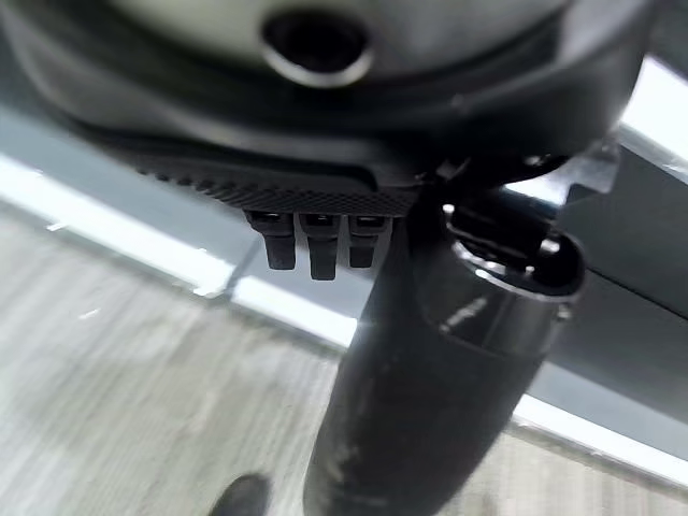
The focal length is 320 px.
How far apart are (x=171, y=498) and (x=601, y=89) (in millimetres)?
603

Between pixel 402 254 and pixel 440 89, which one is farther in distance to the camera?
pixel 402 254

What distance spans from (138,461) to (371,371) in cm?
55.7

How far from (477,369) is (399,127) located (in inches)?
1.74

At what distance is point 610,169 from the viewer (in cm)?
6.5

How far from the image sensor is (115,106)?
4.8 cm

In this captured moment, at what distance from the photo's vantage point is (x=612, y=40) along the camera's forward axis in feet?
0.139

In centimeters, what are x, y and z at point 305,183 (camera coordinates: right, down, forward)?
(-1.0, -1.7, 6.3)

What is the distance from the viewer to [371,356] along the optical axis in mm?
71

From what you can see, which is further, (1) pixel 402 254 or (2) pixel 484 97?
(1) pixel 402 254

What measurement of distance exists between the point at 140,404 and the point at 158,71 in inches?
22.51

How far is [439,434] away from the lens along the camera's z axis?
2.70 inches

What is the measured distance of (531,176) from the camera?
6.3 cm

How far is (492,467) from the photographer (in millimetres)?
568

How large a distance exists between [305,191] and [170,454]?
21.80 inches

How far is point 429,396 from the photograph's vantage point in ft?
0.214

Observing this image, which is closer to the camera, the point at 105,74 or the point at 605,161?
the point at 105,74

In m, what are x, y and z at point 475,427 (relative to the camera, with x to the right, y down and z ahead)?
(0.023, 0.031, 0.065)

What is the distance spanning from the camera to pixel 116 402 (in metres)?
0.475

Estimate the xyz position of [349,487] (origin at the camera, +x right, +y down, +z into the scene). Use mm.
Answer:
(-3, 56, 85)

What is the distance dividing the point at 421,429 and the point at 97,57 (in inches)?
3.26
